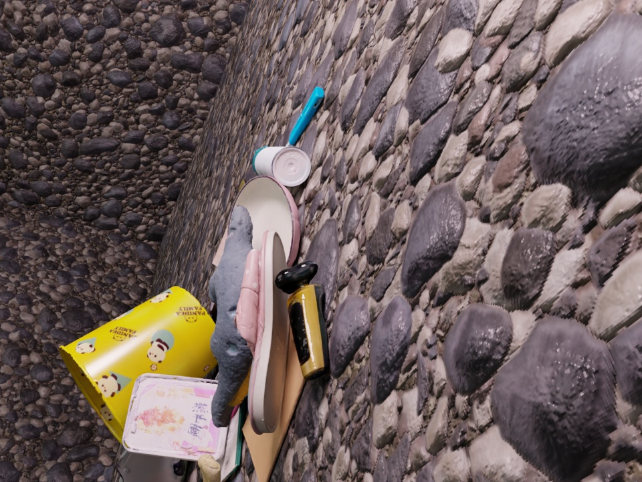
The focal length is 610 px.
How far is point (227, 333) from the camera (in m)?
0.899
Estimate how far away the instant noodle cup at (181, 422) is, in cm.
105.3
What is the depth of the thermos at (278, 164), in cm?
111.9
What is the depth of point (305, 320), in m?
0.725
